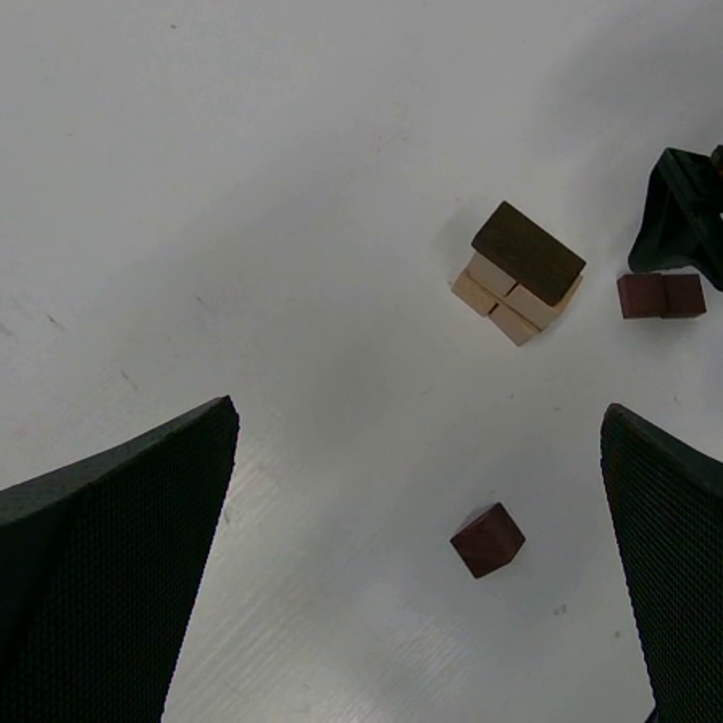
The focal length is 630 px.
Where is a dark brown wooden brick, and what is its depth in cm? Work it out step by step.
Pixel: (541, 263)
Edge pixels: (485, 222), (571, 286)
Apparent size = sqrt((571 - 485)^2 + (286 - 222)^2) = 107 px
Real size ≈ 6.0 cm
Distance from the camera = focal length * real size / apparent size = 630 * 6.0 / 107 = 35.3 cm
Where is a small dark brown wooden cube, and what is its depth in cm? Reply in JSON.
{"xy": [685, 291], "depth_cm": 45.3}
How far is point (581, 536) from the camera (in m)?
0.41
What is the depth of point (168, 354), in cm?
39.1
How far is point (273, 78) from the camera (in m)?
0.45
